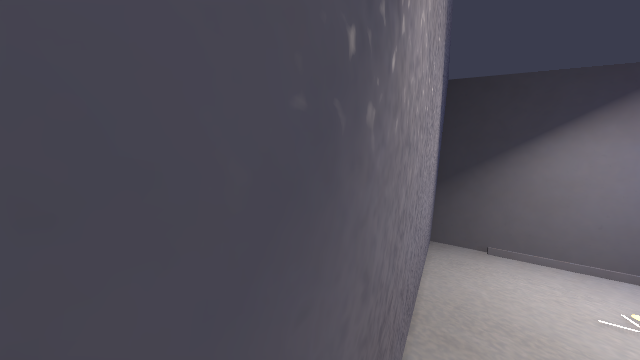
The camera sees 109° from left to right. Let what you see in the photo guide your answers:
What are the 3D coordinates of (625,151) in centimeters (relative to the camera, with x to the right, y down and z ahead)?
(451.7, -42.1, 341.1)

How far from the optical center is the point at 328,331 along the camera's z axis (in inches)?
10.85

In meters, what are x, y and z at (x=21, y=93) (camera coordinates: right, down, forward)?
(-0.080, -0.023, 0.062)

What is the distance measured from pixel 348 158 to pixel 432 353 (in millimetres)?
1636

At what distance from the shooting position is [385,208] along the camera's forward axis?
49.4 centimetres

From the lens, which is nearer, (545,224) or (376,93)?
(376,93)

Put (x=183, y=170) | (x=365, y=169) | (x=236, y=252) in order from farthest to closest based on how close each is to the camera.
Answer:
(x=365, y=169), (x=236, y=252), (x=183, y=170)

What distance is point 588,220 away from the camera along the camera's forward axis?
3550 millimetres

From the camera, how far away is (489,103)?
13.836 feet

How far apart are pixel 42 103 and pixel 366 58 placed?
0.991ft

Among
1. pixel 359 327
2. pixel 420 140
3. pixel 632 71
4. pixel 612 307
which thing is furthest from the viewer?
pixel 632 71

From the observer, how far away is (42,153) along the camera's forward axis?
6.7cm

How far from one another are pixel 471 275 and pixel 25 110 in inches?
139.68

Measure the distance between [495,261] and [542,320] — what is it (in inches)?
74.38

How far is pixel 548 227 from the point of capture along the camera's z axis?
12.324 ft

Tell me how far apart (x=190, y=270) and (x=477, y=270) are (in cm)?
378.3

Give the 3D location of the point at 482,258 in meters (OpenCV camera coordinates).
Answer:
(2.578, 1.246, 3.660)

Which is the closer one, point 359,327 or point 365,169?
point 365,169

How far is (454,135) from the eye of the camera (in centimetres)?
444.9

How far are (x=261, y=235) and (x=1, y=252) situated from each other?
10.4 cm

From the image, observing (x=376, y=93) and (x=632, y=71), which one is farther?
(x=632, y=71)

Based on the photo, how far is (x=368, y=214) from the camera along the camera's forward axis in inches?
14.96

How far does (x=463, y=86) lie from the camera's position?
442.4cm
